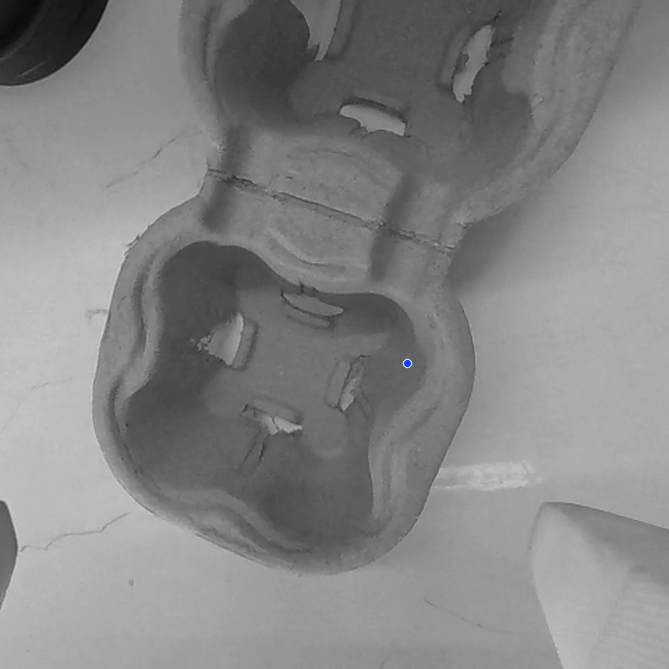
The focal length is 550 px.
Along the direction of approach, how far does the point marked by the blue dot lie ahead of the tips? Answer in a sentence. The along-axis distance from the fingertips to the point marked by the blue dot works out to 71 mm.
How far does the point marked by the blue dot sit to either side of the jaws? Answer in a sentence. Seen from the wrist camera, the point marked by the blue dot is offset from the fingertips by 40 mm to the right.
